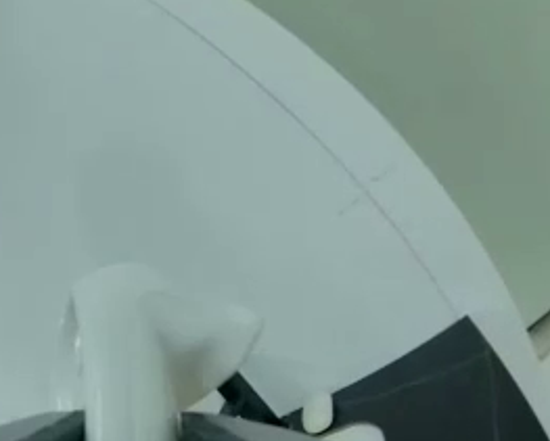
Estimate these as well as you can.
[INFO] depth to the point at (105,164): 547 millimetres.
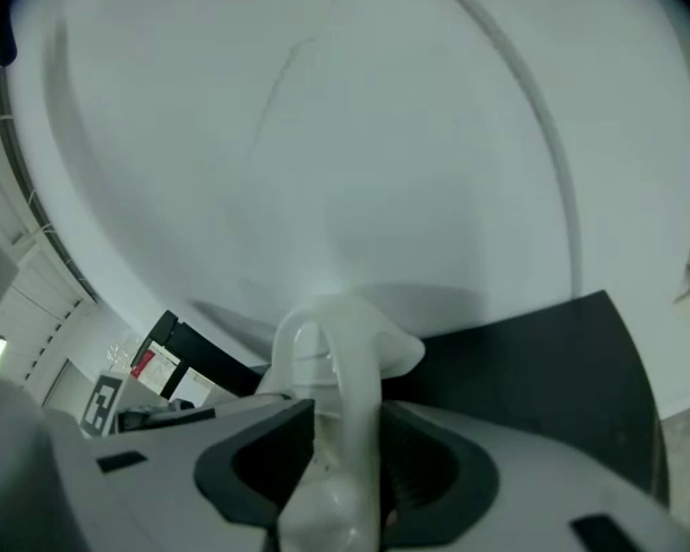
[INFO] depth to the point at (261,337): 234 millimetres.
